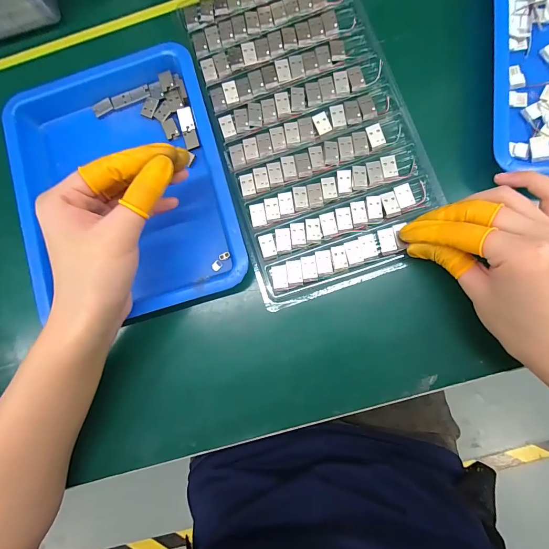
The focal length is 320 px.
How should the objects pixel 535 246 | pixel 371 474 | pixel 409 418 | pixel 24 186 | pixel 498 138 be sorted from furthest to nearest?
pixel 409 418 → pixel 371 474 → pixel 24 186 → pixel 498 138 → pixel 535 246

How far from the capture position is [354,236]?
0.26 metres

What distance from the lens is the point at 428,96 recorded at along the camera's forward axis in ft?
0.89

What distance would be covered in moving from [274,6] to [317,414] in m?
0.35

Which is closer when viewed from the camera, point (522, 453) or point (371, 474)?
point (371, 474)

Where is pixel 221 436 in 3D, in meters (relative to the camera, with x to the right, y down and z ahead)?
(-0.042, 0.129, 0.257)

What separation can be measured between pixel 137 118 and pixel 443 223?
0.887 feet

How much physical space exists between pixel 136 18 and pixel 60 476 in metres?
0.41

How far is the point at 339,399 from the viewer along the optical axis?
0.26 meters

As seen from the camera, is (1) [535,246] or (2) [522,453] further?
(2) [522,453]

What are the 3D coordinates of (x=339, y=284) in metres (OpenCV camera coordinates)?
(0.053, 0.008, 0.264)

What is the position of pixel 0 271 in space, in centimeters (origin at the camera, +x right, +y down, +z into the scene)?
(-26.4, -0.3, 31.1)

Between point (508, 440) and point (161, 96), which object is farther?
point (508, 440)

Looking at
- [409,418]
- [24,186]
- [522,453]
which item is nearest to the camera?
[24,186]

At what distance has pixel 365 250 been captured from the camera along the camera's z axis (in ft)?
0.84

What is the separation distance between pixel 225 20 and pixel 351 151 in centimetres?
16.8

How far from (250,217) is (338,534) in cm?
27.6

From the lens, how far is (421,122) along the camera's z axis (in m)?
0.27

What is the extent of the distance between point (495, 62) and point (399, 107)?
7.2 cm

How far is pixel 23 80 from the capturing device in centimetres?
34.3

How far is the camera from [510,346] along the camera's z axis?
20.9 centimetres

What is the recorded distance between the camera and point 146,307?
0.25m

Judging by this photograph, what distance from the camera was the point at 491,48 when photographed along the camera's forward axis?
0.25 metres
